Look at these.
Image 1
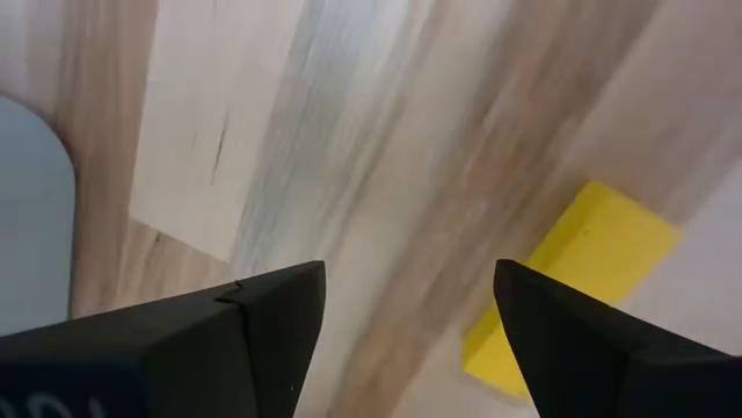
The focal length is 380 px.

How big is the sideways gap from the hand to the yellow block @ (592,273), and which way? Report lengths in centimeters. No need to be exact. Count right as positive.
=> 6
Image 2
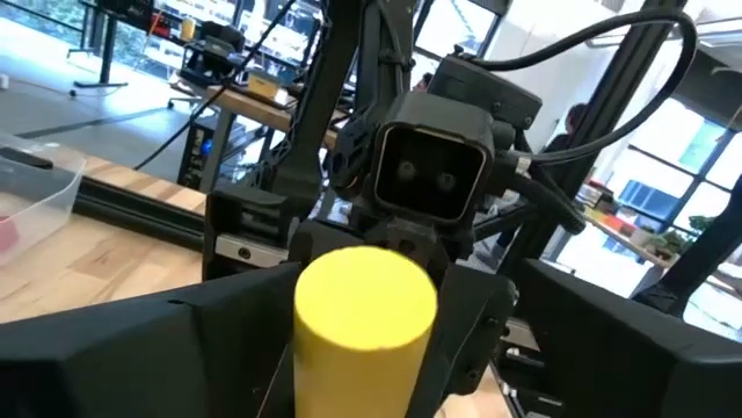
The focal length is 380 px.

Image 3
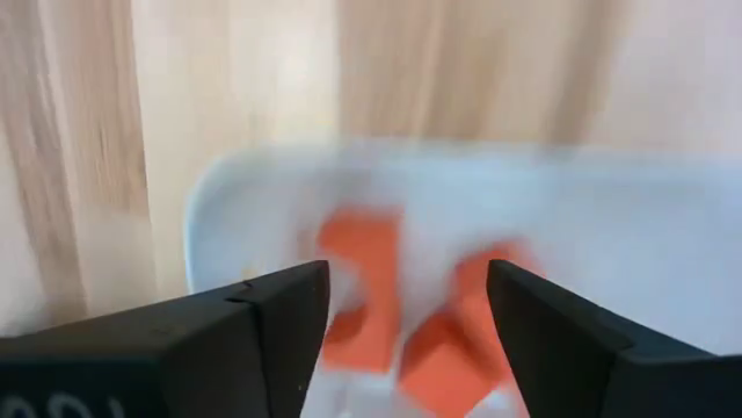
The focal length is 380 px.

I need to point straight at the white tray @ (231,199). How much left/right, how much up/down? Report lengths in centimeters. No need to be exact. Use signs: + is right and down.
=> (-8, 0)
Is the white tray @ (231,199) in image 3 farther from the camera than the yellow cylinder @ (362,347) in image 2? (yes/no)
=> Yes
